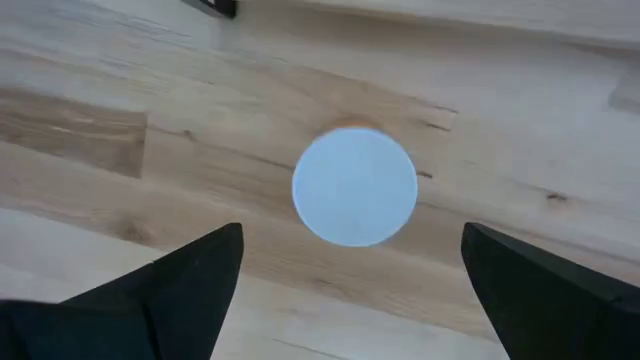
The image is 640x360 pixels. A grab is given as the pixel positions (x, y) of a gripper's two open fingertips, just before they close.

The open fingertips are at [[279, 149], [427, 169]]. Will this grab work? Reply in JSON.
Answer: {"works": true}

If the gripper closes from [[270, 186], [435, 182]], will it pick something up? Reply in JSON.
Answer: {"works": true}

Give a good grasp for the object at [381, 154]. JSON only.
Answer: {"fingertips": [[277, 174], [428, 163]]}

